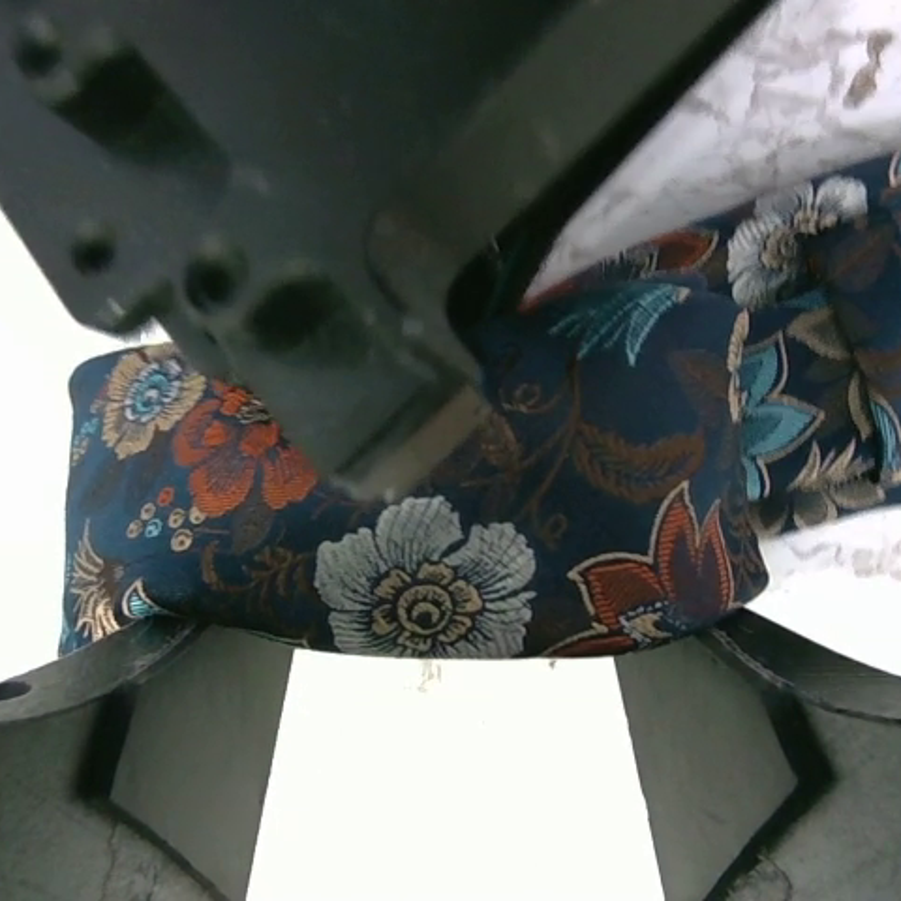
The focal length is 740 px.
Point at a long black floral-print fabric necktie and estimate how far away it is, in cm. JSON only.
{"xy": [815, 355], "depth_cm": 12.6}
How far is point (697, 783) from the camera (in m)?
0.094
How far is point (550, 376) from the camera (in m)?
0.097
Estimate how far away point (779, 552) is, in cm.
14.9
